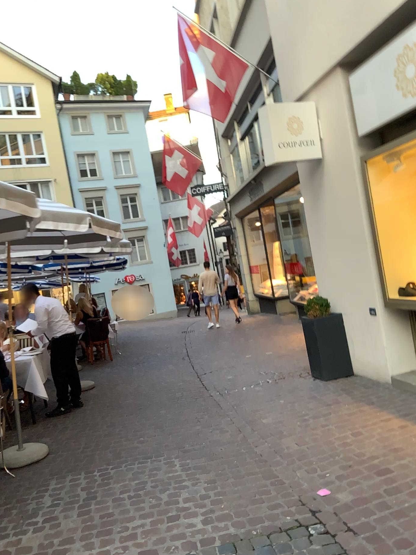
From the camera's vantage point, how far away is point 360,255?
186 inches

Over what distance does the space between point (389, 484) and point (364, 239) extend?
2377mm

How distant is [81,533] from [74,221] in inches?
85.2

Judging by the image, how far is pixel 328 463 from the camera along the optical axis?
130 inches

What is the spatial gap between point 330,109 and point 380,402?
2910 mm

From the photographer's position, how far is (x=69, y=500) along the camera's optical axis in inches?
131

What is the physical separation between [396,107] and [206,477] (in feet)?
10.4

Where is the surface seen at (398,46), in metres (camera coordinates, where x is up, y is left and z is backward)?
(1.81, -1.50, -3.78)

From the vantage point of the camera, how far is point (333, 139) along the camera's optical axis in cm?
497

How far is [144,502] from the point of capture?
10.3 feet

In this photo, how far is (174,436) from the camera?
430cm

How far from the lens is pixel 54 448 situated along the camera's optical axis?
446cm

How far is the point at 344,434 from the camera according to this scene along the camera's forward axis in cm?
375

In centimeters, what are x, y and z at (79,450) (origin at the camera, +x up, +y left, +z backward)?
(-152, 114, -430)

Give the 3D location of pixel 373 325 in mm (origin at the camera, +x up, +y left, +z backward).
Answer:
(-463, -1606, -4720)

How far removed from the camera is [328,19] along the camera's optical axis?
15.5ft

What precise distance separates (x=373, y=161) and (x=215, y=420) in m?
2.87

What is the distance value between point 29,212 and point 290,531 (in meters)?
2.16
